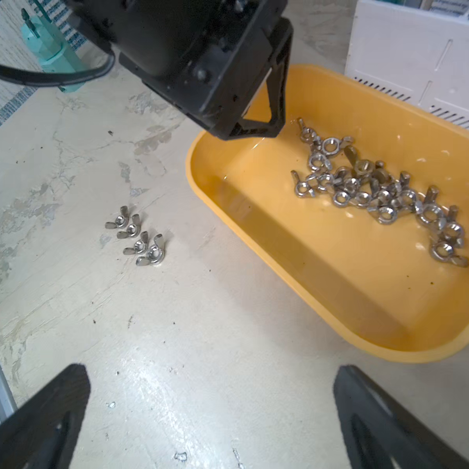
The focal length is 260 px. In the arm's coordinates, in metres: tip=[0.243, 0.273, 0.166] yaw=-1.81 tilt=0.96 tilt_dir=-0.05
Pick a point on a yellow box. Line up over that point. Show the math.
Yellow box: at (409, 306)
Where the gripper would land: (257, 380)
Gap right in the picture ~ 0.128 m
Gap up in the picture ~ 0.052 m
Picture right, in the arm's axes = (cos(yaw), sin(yaw)) = (cos(-1.81), sin(-1.81)) = (-0.237, -0.972)
Picture up, in the arm's axes = (-sin(yaw), cos(yaw)) = (0.972, -0.237)
Move = gap right * picture right + gap up * picture up = 0.128 * (-0.237, -0.972) + 0.052 * (0.972, -0.237) = (0.020, -0.137) m
Goal = tip + move = (0.243, 0.273) + (0.020, -0.137) = (0.263, 0.136) m
Distance to move = sqrt(0.020**2 + (-0.137)**2) = 0.138 m
Lined up already (within 0.02 m)? 0.138 >= 0.02, so no
